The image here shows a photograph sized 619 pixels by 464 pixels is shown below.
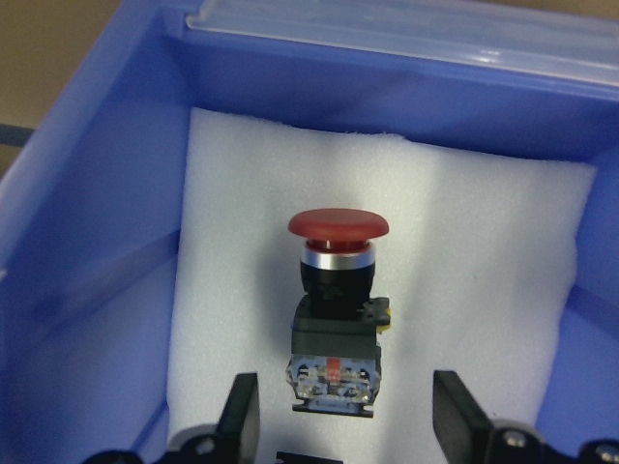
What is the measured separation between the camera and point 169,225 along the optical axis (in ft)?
0.61

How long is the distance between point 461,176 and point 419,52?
0.06 meters

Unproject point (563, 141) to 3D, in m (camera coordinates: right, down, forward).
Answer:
(0.101, -0.036, 0.180)

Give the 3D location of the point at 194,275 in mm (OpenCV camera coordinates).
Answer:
(-52, 19, 203)

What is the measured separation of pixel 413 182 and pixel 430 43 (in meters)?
0.06

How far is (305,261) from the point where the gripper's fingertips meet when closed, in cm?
5.0

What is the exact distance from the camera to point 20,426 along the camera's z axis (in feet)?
0.34

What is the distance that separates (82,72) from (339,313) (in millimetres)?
117

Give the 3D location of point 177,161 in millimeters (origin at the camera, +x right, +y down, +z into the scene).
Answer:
(-54, -28, 182)

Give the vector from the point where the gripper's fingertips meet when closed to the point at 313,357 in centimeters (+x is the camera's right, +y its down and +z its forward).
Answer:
(-1.1, -1.0, 1.0)

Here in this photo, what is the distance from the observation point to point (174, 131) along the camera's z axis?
0.17 m

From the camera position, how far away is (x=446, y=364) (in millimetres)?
207

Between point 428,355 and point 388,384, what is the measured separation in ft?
0.08

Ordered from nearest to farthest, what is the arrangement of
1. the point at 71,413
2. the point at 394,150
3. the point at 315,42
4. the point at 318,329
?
the point at 71,413, the point at 315,42, the point at 318,329, the point at 394,150

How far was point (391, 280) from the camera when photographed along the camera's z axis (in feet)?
0.66

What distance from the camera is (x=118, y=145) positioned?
132 millimetres

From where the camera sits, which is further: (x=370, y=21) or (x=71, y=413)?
(x=370, y=21)

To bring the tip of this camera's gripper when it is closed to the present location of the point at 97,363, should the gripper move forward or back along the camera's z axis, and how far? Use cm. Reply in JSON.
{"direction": "back", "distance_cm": 2.1}

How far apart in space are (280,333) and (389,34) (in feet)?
0.43

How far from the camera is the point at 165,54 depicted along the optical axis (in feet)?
0.50

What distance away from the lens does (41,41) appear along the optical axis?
8.45 inches

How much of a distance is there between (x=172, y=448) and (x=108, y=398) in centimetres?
5.3

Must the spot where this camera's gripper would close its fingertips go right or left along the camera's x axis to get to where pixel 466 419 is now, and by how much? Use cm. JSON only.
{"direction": "right", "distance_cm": 3.0}

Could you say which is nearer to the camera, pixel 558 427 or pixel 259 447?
pixel 558 427

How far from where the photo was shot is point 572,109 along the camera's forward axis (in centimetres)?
16.0

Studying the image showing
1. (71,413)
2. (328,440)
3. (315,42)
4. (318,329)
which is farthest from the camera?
(328,440)

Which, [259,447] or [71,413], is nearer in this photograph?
[71,413]
